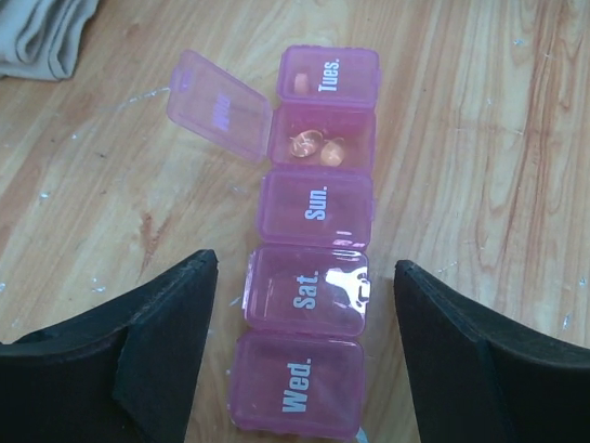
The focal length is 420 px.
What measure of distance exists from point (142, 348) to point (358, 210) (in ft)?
0.279

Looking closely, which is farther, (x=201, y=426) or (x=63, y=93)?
(x=63, y=93)

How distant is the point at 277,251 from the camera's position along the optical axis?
0.463 ft

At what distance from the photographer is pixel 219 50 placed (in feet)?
0.662

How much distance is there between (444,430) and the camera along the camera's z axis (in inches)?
3.52

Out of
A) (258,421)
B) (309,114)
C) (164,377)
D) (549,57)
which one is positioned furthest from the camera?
(549,57)

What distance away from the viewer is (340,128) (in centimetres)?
17.0

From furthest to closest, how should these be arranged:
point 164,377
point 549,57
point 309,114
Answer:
point 549,57
point 309,114
point 164,377

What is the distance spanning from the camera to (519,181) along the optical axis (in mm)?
168

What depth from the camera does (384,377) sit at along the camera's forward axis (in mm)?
146

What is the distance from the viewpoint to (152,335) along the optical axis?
87 millimetres

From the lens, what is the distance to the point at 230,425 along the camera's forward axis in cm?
14.4

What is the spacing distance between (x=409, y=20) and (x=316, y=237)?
0.129m

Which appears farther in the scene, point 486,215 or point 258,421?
point 486,215

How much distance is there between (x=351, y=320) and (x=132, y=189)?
10.7cm

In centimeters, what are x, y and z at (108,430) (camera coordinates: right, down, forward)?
(-3.1, 3.5, 7.2)

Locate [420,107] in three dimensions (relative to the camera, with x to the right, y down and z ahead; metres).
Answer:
(0.055, -0.050, 0.183)

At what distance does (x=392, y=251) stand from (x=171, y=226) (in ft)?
0.288

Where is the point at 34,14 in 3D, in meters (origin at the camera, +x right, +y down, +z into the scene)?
(-0.114, -0.091, 0.184)

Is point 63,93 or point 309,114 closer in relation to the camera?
point 309,114

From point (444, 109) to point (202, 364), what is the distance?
0.143 meters

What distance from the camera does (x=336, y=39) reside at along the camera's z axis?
7.86 inches
